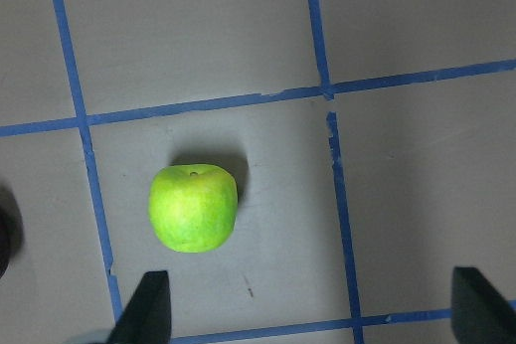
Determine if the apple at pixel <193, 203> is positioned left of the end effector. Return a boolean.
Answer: true
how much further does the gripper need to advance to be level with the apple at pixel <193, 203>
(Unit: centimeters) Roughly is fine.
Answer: approximately 22 centimeters
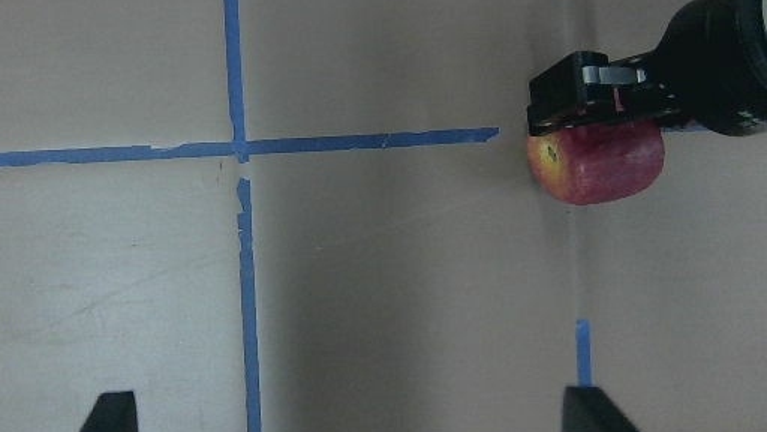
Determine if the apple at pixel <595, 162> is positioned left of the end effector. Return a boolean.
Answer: false
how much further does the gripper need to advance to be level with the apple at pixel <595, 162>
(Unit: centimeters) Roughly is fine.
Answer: approximately 28 centimeters
